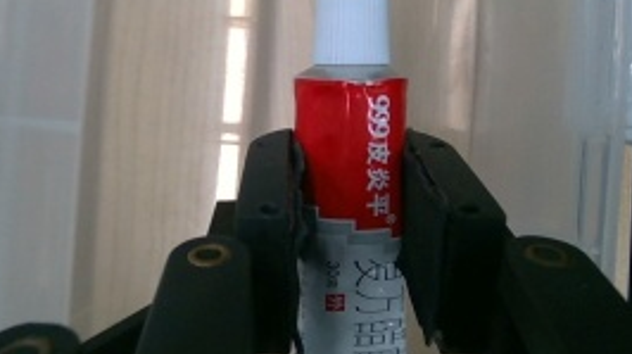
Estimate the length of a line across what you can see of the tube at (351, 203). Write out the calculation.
Real size ~ 1.7 cm
Edges: (307, 203), (400, 203)
Apparent size = 400 - 307 = 93 px
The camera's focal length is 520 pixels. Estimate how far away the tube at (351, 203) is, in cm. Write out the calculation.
Depth = focal length * real size / apparent size = 520 * 1.7 / 93 = 9.5 cm
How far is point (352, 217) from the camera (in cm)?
9.4
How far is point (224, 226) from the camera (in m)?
0.088
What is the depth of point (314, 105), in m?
0.097
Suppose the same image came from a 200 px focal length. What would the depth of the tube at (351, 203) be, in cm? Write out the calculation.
Depth = focal length * real size / apparent size = 200 * 1.7 / 93 = 3.7 cm
